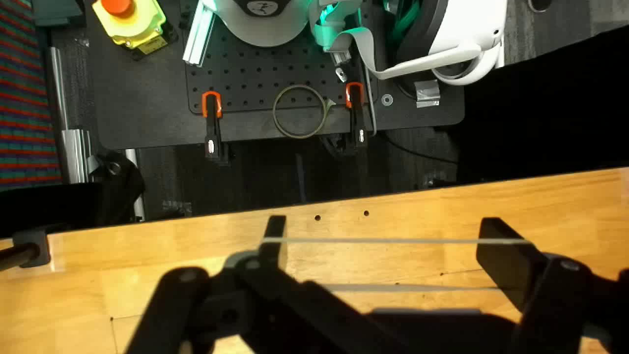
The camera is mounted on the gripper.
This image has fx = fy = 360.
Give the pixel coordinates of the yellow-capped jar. No yellow-capped jar in view.
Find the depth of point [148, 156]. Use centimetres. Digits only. 136.0
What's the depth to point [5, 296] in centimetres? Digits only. 55.2
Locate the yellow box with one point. [133, 27]
